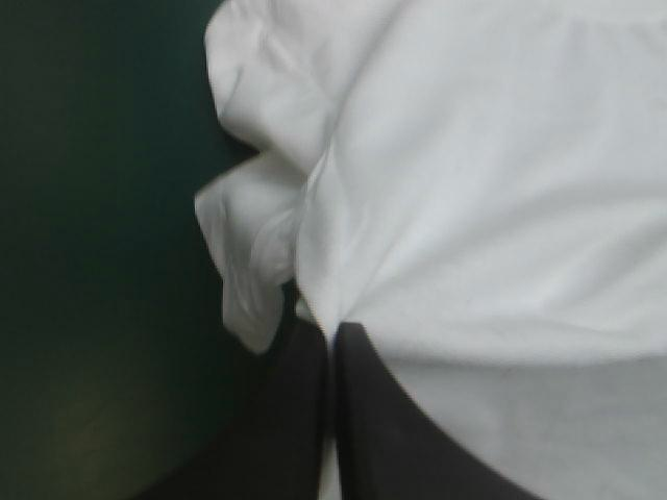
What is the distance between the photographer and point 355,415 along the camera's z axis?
80 mm

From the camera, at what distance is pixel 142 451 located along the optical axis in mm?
293

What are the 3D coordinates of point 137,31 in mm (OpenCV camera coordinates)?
(-118, -119, 320)

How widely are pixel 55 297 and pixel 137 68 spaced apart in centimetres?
14.5

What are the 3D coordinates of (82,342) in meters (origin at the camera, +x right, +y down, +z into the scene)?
(-0.142, 0.068, 0.300)

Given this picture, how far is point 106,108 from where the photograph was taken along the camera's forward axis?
1.032ft

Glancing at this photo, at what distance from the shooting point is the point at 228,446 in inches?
2.77

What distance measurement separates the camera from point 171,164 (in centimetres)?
31.2

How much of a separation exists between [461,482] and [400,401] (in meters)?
0.023

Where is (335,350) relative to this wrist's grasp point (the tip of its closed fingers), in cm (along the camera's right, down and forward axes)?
(0.0, -0.6, -1.5)

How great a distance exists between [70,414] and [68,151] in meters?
0.153

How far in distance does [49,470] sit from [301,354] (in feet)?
0.883

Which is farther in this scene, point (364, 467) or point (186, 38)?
point (186, 38)

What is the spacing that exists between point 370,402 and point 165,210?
0.825 ft

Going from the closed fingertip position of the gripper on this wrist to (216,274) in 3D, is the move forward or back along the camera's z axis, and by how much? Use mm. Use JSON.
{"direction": "forward", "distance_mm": 185}

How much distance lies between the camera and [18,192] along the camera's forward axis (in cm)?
30.8

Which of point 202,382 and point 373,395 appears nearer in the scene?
point 373,395

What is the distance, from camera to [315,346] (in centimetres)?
10.2

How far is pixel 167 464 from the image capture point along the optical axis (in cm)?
29.2

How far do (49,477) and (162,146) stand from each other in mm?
198

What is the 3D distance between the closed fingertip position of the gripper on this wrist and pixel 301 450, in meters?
0.051

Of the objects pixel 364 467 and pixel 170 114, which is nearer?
pixel 364 467

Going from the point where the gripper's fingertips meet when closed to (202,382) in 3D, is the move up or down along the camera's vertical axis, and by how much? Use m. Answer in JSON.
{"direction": "down", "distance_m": 0.060}

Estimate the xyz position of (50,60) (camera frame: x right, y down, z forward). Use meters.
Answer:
(-0.169, -0.100, 0.316)

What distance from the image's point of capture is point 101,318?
0.301 m
